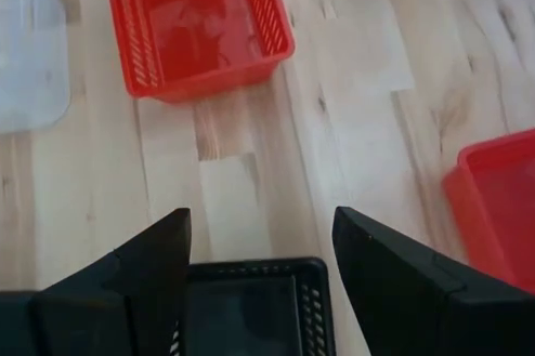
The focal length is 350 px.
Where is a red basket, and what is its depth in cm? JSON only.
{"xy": [203, 31], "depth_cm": 29.7}
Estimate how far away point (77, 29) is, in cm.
31.2
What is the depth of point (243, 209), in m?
0.27
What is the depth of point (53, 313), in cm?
4.0
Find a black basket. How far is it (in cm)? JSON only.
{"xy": [259, 311], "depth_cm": 25.0}
